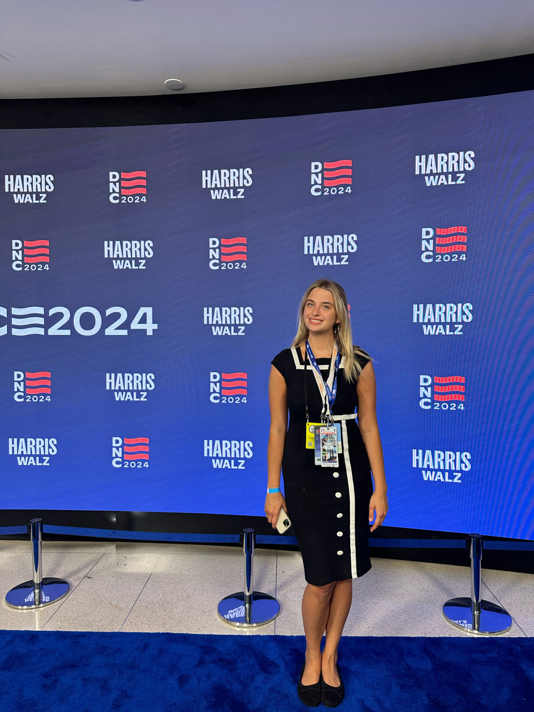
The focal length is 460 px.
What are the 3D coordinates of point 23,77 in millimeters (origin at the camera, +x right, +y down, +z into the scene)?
(-1506, -1721, 2873)

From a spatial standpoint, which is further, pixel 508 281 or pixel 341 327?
pixel 508 281

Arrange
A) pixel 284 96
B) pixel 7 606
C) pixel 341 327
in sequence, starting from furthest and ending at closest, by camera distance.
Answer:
pixel 284 96 → pixel 7 606 → pixel 341 327

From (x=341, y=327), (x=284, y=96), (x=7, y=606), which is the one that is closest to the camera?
(x=341, y=327)

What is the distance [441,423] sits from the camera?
2.81 metres

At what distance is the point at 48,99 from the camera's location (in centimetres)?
311

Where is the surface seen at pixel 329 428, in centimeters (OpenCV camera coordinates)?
(23, 27, 171)

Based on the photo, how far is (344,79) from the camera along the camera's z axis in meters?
2.89

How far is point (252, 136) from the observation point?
2.92 meters

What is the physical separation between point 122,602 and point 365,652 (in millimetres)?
1316

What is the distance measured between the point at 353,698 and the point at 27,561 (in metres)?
2.27

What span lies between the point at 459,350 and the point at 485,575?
4.59 feet

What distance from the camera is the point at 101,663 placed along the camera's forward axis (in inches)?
79.5

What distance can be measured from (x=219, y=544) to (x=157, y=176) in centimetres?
253

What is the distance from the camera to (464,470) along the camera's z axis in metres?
2.79

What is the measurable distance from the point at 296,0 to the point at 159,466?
8.90ft

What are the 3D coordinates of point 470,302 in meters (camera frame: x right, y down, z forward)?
(1.20, -0.31, 2.75)

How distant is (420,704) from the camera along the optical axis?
1794mm

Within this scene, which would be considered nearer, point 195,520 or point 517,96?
point 517,96

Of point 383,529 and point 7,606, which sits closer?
point 7,606

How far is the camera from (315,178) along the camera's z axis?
2.88 metres

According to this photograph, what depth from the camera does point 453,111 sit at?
273cm

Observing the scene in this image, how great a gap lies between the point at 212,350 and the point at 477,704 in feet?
7.11
